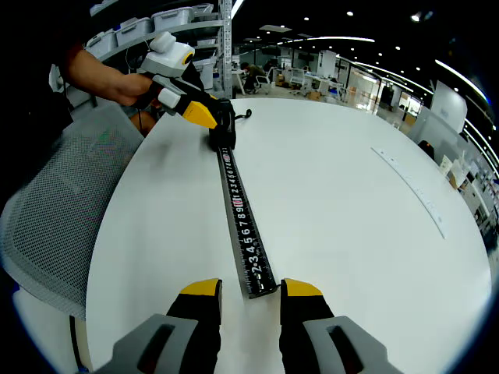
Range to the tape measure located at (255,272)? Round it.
~5 in
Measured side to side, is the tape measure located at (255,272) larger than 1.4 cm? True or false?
true
